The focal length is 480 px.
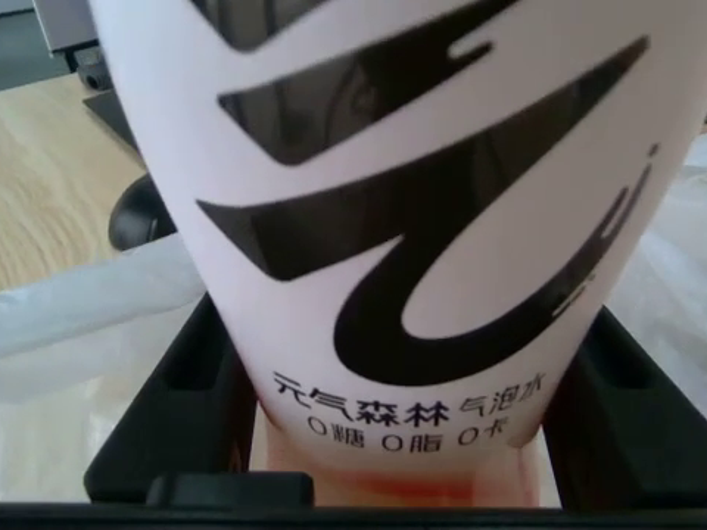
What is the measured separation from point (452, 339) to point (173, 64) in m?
0.044

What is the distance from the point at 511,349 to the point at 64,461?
16.9 centimetres

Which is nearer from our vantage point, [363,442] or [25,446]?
[363,442]

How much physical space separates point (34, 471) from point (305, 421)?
0.142 m

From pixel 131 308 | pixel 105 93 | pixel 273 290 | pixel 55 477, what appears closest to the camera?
pixel 273 290

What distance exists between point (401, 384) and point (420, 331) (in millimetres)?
10

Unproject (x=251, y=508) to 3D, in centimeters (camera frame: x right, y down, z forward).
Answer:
(-1.2, 2.8, 5.5)

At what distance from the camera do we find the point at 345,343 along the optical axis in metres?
0.063

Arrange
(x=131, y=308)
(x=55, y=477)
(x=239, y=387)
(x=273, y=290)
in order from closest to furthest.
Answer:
(x=273, y=290)
(x=239, y=387)
(x=55, y=477)
(x=131, y=308)

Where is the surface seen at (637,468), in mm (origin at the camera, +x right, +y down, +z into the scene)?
(39, 28, 65)

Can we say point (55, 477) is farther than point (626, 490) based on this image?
Yes

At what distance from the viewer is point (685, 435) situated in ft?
0.231

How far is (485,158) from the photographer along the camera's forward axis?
4.7 cm

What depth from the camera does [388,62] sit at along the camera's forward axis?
0.139 ft

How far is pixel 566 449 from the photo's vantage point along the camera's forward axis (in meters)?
0.087

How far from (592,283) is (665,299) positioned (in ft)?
0.427

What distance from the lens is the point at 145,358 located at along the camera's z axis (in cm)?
20.0

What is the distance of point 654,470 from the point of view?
2.57 inches

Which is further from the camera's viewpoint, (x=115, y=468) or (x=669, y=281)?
(x=669, y=281)

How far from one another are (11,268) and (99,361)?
0.109m

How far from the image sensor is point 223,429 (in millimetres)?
74

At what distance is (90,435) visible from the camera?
0.173 m

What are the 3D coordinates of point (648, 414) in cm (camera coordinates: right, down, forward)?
(4.6, 2.3, 7.4)
